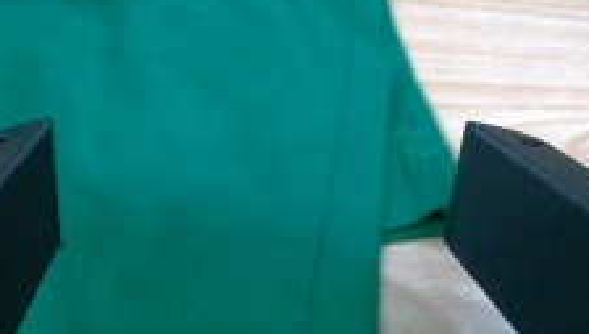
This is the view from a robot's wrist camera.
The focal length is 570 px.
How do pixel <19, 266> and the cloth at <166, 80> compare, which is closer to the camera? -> In the comparison between pixel <19, 266> and the cloth at <166, 80>, the closer to the camera is pixel <19, 266>.
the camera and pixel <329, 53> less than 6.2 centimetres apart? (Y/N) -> N
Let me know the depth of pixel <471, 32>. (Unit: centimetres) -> The estimated depth of pixel <471, 32> from the camera is 16 centimetres.
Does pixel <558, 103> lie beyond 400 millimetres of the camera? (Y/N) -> N
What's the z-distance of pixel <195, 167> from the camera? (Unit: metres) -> From where the picture was taken, pixel <195, 167> is about 0.13 metres away.
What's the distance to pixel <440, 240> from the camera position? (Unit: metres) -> The estimated depth of pixel <440, 240> from the camera is 0.12 metres.
